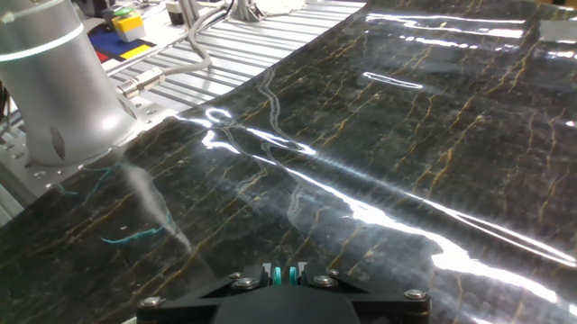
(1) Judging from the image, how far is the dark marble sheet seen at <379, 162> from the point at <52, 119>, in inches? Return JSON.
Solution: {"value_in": 16.9}
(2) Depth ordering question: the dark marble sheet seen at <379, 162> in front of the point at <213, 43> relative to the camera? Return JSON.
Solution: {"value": true}
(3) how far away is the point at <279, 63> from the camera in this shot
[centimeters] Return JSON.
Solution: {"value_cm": 76.1}
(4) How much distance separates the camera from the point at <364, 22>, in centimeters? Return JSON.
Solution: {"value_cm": 86.2}
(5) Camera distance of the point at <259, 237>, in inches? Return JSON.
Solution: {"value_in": 16.2}
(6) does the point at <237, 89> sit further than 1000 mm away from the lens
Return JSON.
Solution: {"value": false}
